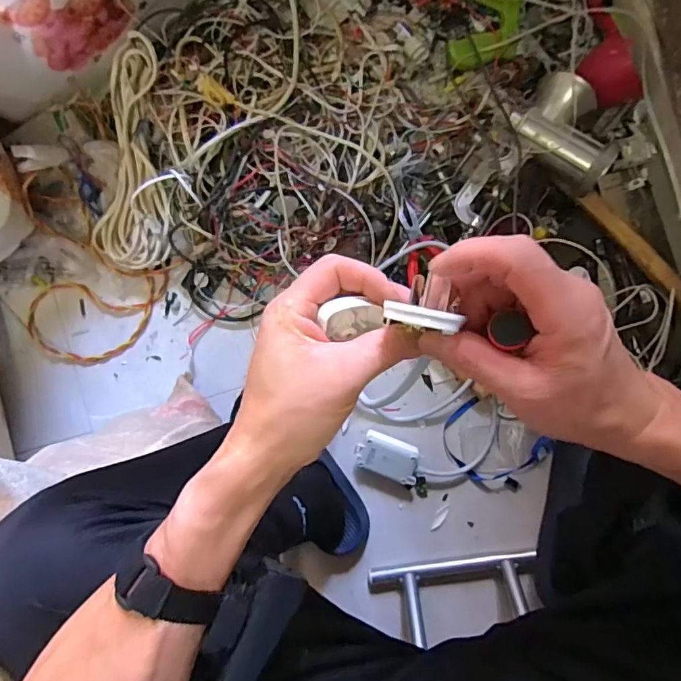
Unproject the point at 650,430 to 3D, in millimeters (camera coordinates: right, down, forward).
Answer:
(163, 48, 262)

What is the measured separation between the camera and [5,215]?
2.165ft

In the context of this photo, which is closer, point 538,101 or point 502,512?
point 538,101

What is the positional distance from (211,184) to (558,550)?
0.68m

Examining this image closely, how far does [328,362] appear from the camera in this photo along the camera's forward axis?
0.873 ft

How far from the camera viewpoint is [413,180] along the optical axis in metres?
0.71

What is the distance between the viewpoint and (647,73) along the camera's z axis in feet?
2.15

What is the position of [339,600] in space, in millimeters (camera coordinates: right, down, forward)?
(-1, 390, 748)

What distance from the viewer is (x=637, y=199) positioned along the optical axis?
702mm

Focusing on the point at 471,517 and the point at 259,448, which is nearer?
the point at 259,448

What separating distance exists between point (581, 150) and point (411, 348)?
1.640ft

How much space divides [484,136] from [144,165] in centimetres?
48.8

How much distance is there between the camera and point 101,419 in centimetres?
79.0

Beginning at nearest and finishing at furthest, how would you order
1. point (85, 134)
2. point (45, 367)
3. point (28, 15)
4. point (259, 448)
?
point (259, 448) → point (28, 15) → point (85, 134) → point (45, 367)

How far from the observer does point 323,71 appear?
0.71 meters

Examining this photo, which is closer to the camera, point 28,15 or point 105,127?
point 28,15

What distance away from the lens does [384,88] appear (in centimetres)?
72.9

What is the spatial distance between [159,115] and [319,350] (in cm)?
58.6

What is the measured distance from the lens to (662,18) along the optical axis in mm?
613

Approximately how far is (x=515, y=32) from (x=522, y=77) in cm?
7.2

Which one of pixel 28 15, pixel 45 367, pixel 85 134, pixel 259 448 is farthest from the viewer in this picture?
pixel 45 367

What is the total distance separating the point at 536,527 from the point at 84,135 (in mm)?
858

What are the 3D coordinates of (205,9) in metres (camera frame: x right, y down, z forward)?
(-0.185, -0.453, 0.676)
